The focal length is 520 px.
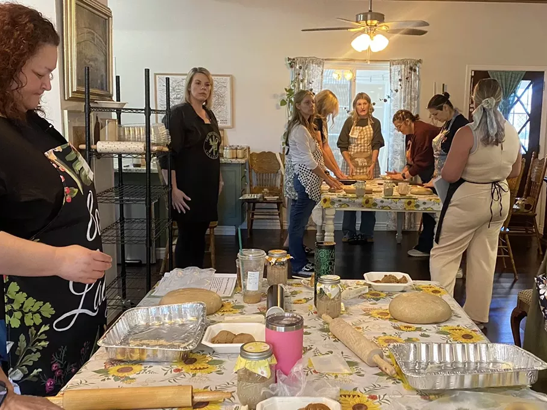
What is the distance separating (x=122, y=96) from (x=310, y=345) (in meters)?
5.32

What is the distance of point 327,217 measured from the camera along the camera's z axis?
3.31m

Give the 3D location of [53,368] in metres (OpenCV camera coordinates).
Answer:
(-0.57, 0.43, 1.43)

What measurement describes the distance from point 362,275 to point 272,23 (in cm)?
322

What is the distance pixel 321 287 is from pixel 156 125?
1.96m

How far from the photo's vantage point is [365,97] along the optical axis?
5192 mm

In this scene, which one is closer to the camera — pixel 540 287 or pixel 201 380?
pixel 201 380

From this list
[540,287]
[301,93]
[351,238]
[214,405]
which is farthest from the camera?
[351,238]

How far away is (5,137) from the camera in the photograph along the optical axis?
128cm

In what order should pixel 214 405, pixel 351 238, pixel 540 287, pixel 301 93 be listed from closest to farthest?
1. pixel 214 405
2. pixel 540 287
3. pixel 301 93
4. pixel 351 238

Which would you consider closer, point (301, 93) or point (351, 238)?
point (301, 93)

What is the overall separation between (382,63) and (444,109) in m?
2.15

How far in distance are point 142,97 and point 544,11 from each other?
183 inches

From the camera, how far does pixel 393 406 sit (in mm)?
966

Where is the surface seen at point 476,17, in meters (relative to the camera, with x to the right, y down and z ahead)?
(2.30, -2.12, 5.73)

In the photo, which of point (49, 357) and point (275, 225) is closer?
point (49, 357)

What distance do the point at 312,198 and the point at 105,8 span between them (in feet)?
5.92

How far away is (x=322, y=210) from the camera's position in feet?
11.3

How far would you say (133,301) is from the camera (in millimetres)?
3436

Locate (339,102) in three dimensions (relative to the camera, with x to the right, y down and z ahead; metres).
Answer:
(0.76, -1.19, 5.99)

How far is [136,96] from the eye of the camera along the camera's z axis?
5994mm

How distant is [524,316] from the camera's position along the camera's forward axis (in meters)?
2.30

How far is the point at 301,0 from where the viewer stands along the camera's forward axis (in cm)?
581
